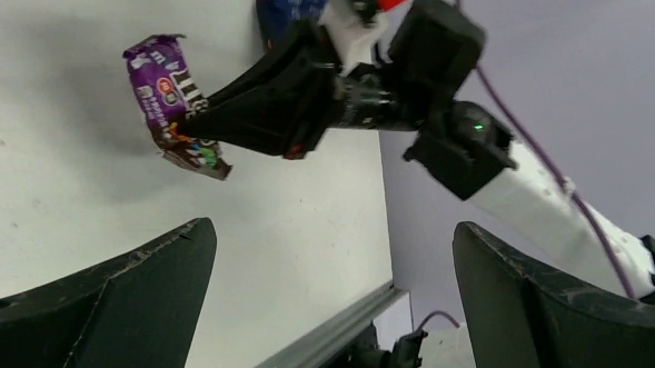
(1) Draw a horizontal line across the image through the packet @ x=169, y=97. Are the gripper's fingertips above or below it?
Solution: Below.
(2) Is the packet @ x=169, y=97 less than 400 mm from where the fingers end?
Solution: Yes.
